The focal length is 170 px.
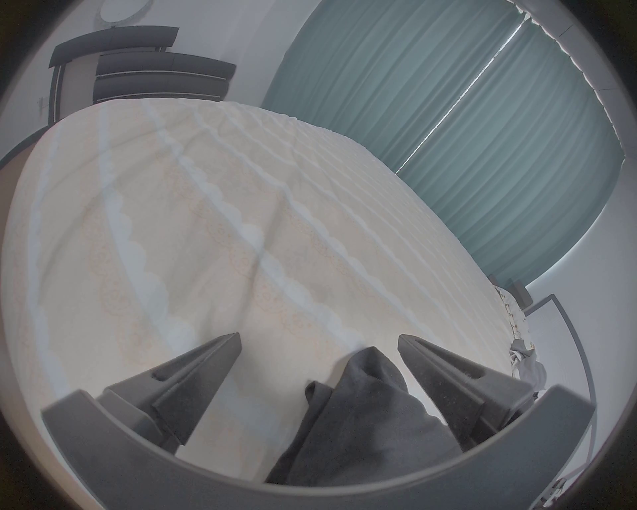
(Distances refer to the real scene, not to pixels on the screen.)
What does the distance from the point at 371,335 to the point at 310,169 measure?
251 mm

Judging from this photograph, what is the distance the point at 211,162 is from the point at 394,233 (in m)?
0.282

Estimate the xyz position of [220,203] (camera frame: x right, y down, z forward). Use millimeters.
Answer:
(-79, -42, 124)

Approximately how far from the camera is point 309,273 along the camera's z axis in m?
0.134

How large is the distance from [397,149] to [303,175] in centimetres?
139.3

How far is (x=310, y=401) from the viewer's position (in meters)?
0.074

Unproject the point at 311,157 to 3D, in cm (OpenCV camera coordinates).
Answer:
(-1.3, -18.8, 30.7)

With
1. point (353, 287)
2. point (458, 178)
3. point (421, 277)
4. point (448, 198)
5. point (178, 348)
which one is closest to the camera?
point (178, 348)

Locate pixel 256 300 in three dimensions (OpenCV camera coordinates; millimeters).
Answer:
(-37, 28, 99)

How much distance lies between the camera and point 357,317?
0.433 ft

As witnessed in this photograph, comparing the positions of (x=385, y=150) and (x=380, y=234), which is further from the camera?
(x=385, y=150)

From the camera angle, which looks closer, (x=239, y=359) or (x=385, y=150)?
(x=239, y=359)

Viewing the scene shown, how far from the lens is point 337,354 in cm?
10.5

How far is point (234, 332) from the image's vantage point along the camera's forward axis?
3.21 inches

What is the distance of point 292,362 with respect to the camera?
0.089 m

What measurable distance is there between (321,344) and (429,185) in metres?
1.558

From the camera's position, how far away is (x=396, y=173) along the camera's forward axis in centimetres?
129.5

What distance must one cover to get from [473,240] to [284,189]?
67.38 inches

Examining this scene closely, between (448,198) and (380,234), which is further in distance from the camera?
(448,198)

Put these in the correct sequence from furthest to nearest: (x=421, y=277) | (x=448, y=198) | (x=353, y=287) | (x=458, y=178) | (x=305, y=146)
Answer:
(x=448, y=198) > (x=458, y=178) > (x=305, y=146) > (x=421, y=277) > (x=353, y=287)

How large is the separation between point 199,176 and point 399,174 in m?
1.531

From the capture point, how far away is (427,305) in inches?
7.94

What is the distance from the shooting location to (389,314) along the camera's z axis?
15.3 cm
